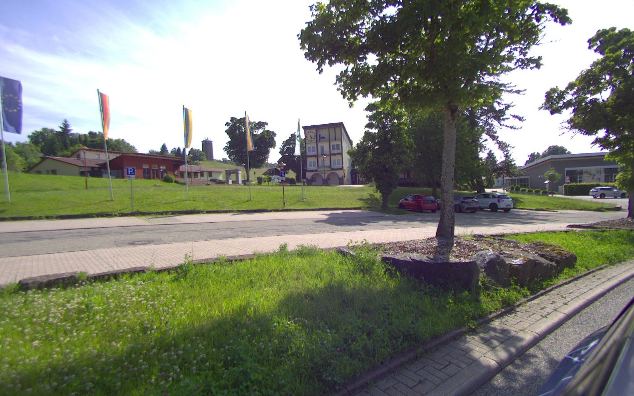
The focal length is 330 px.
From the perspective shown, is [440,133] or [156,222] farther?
[440,133]

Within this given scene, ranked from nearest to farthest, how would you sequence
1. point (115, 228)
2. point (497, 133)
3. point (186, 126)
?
point (115, 228) < point (186, 126) < point (497, 133)

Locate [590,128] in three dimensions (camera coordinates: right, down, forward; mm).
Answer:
(11942, -2702, 14097)

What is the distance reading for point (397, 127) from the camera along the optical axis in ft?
85.9

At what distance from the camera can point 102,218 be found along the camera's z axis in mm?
18416

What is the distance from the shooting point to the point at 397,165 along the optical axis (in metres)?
31.5

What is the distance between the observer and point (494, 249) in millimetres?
5961

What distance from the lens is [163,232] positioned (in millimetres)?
12809

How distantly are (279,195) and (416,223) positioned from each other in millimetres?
14741

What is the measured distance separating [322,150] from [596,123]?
2181 inches

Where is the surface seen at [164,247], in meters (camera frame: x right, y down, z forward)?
(-4.25, 1.45, 9.39)

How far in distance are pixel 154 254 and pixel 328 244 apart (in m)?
4.61

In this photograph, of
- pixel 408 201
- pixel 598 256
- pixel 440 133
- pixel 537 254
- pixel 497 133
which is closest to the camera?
pixel 537 254

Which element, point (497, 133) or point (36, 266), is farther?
point (497, 133)

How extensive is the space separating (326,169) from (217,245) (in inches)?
2304

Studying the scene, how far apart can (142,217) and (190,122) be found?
9121 millimetres

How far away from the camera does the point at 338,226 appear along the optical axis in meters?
15.7

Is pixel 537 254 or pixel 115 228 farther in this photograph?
pixel 115 228

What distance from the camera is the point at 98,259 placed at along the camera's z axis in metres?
7.42

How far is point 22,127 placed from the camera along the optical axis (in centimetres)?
2002

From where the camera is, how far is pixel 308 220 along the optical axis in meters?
18.6

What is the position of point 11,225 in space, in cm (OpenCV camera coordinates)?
(-1362, 136, 1482)

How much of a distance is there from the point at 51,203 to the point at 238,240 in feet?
53.6
